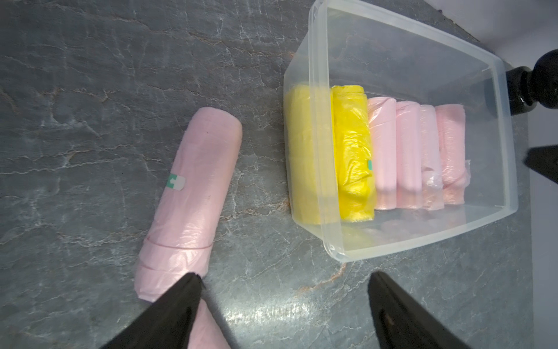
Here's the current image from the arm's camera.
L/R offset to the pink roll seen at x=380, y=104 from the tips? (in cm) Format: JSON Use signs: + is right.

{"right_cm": 12.0}

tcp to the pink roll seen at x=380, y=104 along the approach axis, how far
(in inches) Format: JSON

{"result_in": 7.1}

